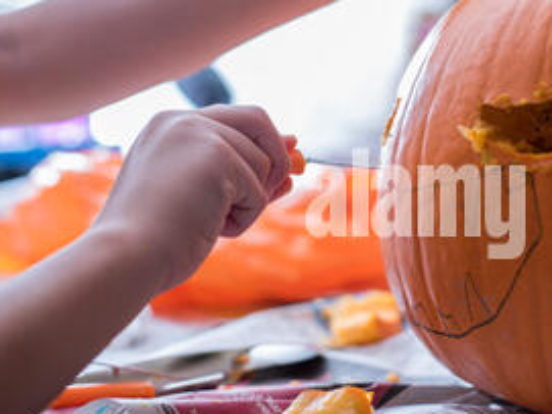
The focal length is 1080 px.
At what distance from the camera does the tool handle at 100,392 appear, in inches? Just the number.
24.4

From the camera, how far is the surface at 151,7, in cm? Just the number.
68.1

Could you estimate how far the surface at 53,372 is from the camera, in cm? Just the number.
45.3

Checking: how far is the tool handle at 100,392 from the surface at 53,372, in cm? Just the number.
17.2

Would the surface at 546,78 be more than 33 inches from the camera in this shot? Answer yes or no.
No.

